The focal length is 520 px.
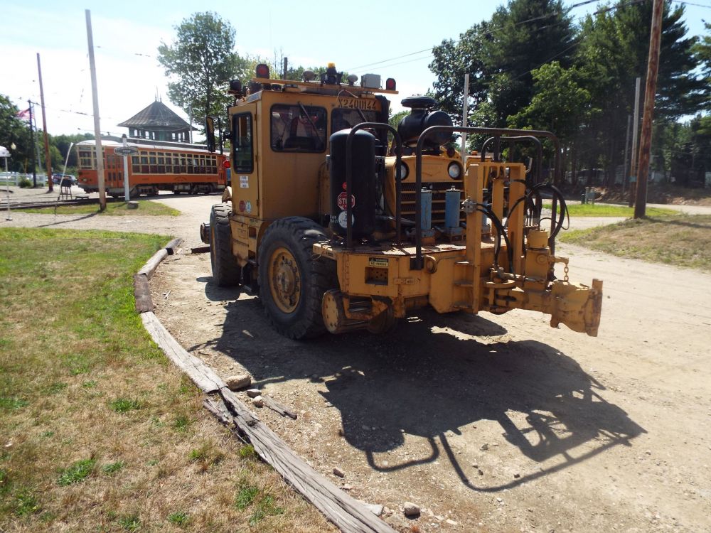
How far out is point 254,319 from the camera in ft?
23.0

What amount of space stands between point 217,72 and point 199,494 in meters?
57.6

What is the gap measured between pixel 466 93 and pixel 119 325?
20.3 m

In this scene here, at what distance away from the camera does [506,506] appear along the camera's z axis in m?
3.13

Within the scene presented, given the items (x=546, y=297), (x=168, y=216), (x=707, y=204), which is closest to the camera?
(x=546, y=297)

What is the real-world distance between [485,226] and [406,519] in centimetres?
349

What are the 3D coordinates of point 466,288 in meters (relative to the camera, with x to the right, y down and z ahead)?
(1.03, 0.20, 4.84)

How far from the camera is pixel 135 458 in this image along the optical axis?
341 cm

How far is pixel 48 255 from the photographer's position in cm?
1065

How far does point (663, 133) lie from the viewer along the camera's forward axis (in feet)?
138

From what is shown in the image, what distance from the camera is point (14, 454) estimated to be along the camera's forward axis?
3389 millimetres

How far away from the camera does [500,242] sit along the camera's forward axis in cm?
497

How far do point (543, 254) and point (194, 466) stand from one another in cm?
342

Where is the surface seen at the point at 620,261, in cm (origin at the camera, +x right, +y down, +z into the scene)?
(573, -12, 1130)

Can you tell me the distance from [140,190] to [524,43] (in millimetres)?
28138

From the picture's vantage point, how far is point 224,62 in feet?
179

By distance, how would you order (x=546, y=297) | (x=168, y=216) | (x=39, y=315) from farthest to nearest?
(x=168, y=216) → (x=39, y=315) → (x=546, y=297)

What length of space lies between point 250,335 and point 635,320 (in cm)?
492

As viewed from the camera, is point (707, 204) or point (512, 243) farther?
point (707, 204)

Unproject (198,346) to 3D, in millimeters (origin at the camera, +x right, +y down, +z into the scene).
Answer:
(-1801, 915, 5973)

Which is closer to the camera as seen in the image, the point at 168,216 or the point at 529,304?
the point at 529,304

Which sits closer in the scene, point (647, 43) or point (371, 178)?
point (371, 178)

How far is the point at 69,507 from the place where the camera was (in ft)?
9.64
